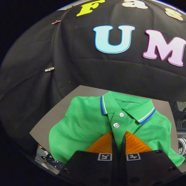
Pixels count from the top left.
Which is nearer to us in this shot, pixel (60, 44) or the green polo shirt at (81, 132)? green polo shirt at (81, 132)
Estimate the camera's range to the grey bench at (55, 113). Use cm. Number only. 24.5
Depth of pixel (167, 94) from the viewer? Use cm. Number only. 56.2
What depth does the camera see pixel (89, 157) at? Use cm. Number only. 5.8
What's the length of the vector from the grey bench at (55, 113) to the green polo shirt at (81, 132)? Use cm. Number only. 13.5
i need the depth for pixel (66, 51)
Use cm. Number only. 74.6
